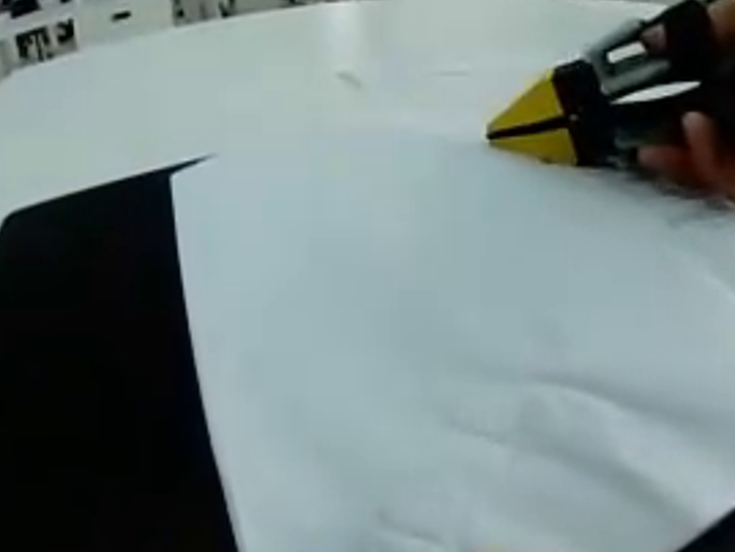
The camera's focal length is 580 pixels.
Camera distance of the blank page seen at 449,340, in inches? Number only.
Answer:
7
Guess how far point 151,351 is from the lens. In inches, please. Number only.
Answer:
8
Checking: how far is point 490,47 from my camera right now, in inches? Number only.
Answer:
23
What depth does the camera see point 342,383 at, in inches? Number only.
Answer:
7
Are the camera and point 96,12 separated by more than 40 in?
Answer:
yes
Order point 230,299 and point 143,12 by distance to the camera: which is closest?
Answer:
point 230,299
